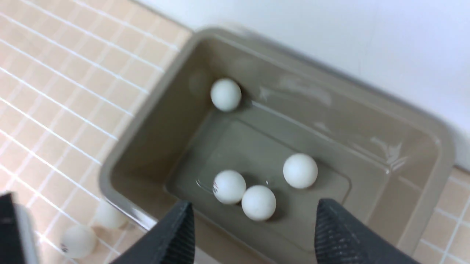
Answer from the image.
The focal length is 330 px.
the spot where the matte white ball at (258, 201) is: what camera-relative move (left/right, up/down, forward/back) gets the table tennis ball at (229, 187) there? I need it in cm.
right: 3.4 centimeters, down: 1.4 centimeters, back: 1.2 centimeters
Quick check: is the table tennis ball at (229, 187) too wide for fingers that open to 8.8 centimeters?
no
